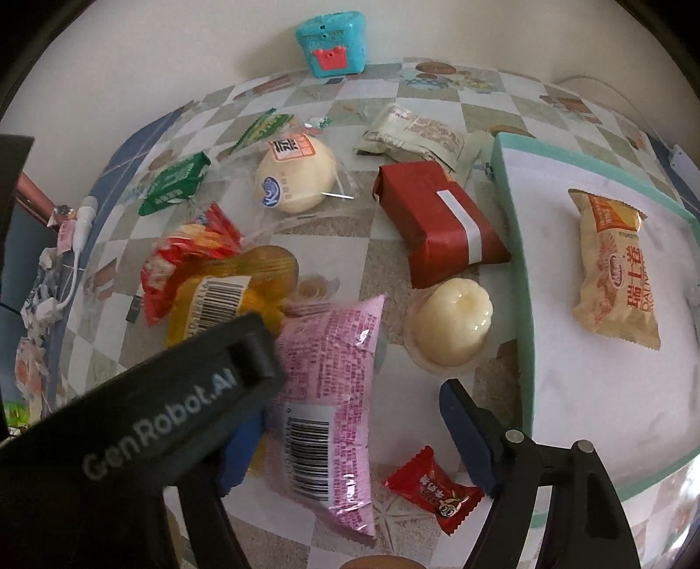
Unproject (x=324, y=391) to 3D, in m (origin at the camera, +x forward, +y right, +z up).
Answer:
(0.095, -0.011, -0.030)

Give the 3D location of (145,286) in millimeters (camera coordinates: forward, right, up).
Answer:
(136, -136, 15)

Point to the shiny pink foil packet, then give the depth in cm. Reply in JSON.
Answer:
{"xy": [328, 394], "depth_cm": 9.4}

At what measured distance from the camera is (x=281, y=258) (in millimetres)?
166

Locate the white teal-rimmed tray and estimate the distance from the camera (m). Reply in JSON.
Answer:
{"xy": [516, 263], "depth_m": 0.122}

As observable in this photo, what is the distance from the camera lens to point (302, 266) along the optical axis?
16.2cm

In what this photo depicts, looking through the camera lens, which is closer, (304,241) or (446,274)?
(446,274)

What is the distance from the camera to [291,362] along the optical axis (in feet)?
0.34

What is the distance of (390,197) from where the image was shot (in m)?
0.14

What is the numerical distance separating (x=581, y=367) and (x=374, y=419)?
0.402 ft

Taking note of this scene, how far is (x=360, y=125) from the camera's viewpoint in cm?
20.2

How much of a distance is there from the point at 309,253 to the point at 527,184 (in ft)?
0.54

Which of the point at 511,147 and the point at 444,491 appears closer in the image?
the point at 444,491

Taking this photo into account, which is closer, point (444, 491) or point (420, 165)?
point (444, 491)

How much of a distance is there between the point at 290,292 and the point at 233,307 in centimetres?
4.7

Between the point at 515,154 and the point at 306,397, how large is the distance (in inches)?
8.16

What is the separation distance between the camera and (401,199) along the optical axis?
132 mm

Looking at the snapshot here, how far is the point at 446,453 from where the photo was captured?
0.376 ft

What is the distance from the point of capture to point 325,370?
0.10 meters
